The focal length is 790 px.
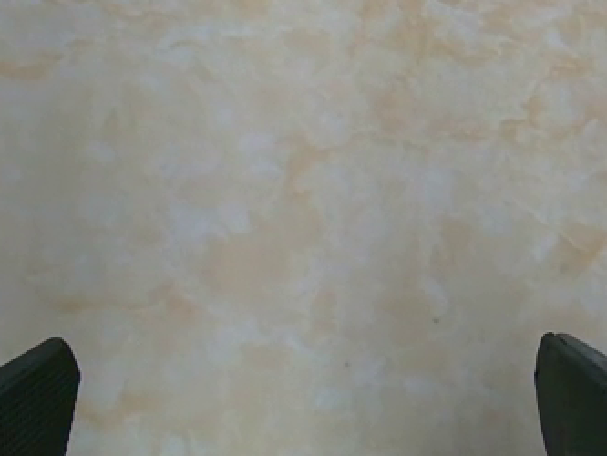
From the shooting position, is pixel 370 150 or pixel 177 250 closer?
pixel 177 250

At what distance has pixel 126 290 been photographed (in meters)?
0.42

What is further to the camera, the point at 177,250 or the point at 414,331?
the point at 414,331

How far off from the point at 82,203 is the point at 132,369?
0.09 meters

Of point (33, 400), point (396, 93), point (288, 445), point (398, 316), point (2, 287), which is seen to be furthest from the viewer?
point (396, 93)

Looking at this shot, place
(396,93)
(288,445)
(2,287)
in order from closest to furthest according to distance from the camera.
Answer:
(2,287) → (288,445) → (396,93)

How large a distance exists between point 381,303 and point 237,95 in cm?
14.8

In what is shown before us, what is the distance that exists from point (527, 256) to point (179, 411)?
0.787 feet

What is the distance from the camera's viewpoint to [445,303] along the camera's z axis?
0.48 m

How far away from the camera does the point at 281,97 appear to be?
0.47 meters

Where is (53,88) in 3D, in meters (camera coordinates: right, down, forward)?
(-0.136, -0.075, 0.430)

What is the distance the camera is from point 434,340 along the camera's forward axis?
18.48 inches

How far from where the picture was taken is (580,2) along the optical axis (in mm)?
562

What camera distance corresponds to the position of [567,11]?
556mm

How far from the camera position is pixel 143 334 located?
417mm

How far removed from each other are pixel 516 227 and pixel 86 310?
0.27 metres

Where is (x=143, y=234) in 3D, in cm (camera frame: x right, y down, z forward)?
(-8.7, 0.4, 42.8)

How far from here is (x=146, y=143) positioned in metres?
0.44

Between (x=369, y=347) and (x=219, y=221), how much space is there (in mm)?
112

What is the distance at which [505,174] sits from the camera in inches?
20.10

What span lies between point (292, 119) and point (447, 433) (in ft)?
0.68

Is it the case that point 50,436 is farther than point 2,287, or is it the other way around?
point 2,287

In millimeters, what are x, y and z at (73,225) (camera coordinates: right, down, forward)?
(-122, -1, 418)
